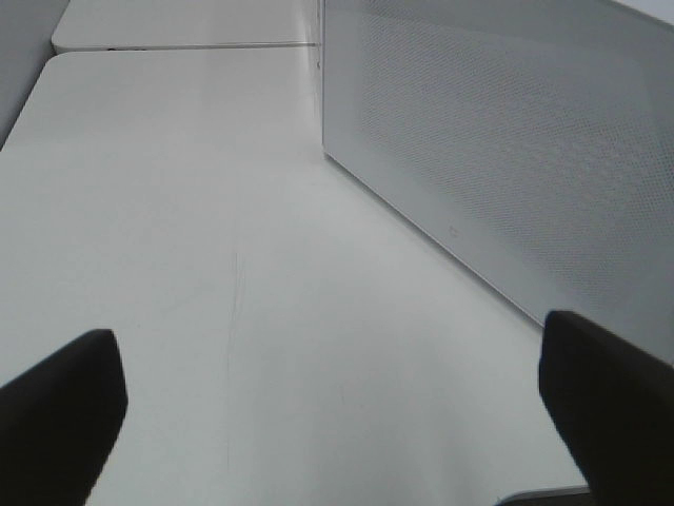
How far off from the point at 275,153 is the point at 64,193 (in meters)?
0.215

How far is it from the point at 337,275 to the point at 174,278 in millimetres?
143

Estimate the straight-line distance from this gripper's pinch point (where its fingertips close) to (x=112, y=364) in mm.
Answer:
49

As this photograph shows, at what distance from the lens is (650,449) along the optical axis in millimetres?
85

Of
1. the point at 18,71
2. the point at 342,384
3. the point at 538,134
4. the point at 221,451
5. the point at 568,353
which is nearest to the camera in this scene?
the point at 568,353

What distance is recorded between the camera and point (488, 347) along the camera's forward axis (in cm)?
41.6

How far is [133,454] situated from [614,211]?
1.149 ft

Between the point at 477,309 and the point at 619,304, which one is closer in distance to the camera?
the point at 619,304

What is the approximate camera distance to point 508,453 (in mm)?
362

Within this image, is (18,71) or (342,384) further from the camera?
(18,71)

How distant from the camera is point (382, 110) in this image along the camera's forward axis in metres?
0.446

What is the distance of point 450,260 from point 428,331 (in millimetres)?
79

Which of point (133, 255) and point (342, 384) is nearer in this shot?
point (342, 384)

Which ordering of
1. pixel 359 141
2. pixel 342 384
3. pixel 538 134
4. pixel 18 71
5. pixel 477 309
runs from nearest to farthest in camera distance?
pixel 538 134
pixel 342 384
pixel 477 309
pixel 359 141
pixel 18 71

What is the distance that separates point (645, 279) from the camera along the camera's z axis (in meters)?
0.320

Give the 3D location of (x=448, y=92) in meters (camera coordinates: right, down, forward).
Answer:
(0.082, -0.100, 0.377)

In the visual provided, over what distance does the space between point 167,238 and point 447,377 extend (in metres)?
0.277

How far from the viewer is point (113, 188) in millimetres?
529

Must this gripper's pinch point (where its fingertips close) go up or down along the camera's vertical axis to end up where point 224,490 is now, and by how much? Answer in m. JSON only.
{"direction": "down", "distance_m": 0.139}

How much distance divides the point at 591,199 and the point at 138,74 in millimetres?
560

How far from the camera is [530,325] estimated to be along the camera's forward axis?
429 millimetres

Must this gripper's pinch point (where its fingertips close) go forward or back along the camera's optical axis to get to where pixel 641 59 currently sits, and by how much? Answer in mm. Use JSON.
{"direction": "forward", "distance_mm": 142}

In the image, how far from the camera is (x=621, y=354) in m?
0.096

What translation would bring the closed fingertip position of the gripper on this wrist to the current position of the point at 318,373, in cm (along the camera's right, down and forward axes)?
(-1.3, 7.9, 27.9)

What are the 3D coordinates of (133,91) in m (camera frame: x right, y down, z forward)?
(-0.247, -0.169, 0.640)

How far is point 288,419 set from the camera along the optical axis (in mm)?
376

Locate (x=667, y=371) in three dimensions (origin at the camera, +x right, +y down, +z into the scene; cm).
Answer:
(5.7, 2.4, 9.0)
